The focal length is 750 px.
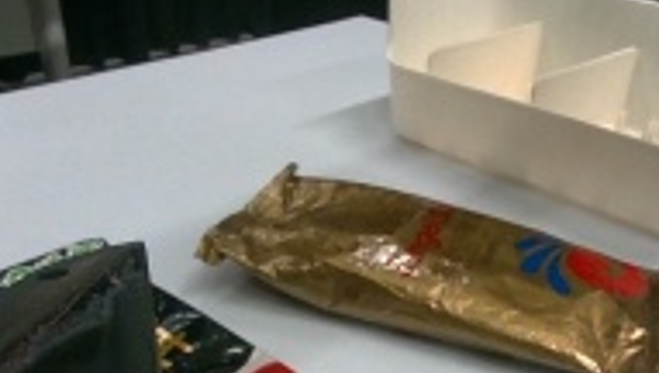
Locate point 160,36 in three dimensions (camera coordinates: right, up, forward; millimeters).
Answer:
(-550, 497, 2691)

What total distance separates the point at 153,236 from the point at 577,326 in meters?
0.203

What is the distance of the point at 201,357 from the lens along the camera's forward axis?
0.253m

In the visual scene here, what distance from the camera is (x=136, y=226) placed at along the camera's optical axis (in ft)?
1.244

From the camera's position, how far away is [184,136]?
0.483 m

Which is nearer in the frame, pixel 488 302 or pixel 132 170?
pixel 488 302

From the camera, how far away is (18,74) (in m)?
2.232

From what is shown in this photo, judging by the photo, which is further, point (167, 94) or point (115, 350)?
point (167, 94)

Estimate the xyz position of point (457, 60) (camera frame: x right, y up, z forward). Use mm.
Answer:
(79, 77, 463)

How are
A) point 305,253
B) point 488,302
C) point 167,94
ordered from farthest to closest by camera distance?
point 167,94
point 305,253
point 488,302

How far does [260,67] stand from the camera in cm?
61.1

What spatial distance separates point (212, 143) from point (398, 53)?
0.128 m

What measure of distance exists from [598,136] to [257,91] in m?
0.271

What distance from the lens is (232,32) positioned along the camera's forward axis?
9.317 feet

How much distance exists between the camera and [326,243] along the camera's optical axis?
31.9cm

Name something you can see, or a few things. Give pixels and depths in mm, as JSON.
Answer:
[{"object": "tray", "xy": [622, 164], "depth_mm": 367}, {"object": "gold packet", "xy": [446, 274], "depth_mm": 300}]

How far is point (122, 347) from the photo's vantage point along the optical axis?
8.2 cm

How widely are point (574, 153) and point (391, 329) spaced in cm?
15.2
